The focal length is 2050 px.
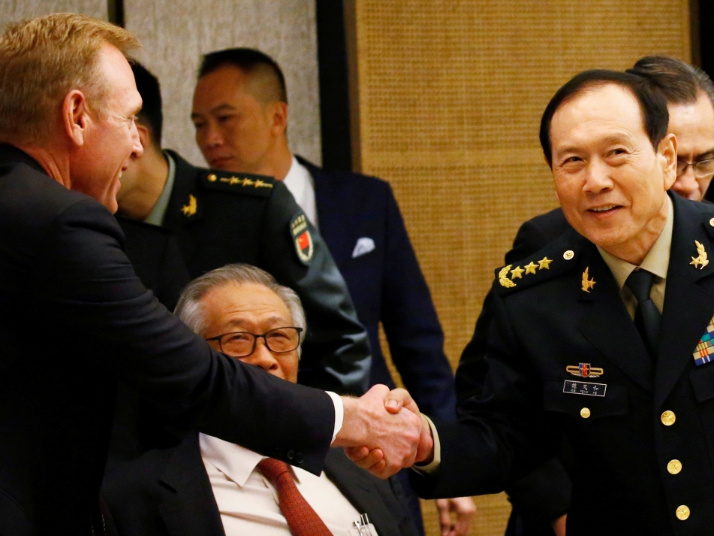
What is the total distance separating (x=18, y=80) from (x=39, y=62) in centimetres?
5

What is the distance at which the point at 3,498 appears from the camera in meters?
3.25

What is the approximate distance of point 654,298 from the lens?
13.2 feet

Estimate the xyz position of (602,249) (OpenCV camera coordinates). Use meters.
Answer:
(0.50, -0.04, 4.14)

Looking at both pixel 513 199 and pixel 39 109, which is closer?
pixel 39 109

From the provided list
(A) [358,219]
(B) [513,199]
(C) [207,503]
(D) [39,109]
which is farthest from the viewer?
(B) [513,199]

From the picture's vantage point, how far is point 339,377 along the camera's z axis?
540cm

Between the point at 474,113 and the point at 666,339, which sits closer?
the point at 666,339

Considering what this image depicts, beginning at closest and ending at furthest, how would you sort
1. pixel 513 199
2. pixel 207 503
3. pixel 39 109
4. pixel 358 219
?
pixel 39 109
pixel 207 503
pixel 358 219
pixel 513 199

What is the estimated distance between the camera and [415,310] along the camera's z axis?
6.37m

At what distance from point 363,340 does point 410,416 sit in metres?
1.07

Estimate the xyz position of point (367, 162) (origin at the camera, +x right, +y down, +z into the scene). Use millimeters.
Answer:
(37, -376, 7281)

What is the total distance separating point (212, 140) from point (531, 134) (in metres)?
1.59

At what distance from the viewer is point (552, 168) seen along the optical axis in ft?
13.7

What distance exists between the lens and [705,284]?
12.8ft

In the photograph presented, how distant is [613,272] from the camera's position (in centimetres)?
410

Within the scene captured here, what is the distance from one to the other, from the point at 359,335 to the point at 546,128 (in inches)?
55.4

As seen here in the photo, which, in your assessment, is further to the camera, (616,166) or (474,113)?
(474,113)

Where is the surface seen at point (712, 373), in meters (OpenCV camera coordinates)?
(0.66, 0.20, 3.80)

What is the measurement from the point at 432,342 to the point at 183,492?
6.89 ft

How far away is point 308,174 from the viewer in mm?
6696

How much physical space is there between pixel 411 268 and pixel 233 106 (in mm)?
771

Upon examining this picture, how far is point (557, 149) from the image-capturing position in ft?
13.4
